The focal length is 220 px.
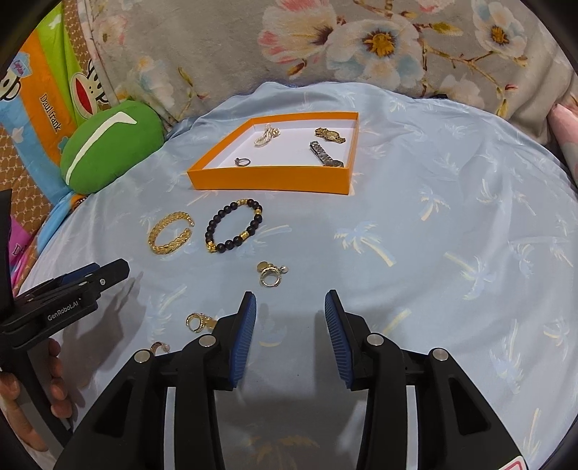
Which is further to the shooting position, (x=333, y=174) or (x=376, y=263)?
(x=333, y=174)

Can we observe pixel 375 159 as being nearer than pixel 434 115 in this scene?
Yes

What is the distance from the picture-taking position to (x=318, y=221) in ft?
0.655

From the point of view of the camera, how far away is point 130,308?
160 millimetres

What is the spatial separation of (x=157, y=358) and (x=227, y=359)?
30mm

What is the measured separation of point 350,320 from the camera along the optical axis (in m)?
0.092

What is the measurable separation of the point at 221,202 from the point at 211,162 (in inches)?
3.97

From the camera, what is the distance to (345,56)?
0.347m

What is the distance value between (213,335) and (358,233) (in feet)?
0.462

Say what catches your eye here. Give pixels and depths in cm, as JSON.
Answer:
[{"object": "gold cuff", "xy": [170, 233], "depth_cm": 22.6}, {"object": "orange tray", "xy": [271, 179], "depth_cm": 23.5}]

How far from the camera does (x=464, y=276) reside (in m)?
0.132

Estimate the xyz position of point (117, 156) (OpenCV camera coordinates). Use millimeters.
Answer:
(-457, -229, 428)

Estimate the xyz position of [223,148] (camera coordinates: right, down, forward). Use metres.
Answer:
(-0.108, -0.152, 0.327)

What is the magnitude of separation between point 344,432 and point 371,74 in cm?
56.8

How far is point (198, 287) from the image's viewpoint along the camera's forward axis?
169 millimetres

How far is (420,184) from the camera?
21.5 cm

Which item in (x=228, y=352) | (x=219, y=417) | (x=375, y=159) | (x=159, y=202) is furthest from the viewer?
(x=159, y=202)

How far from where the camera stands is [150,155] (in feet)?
1.455
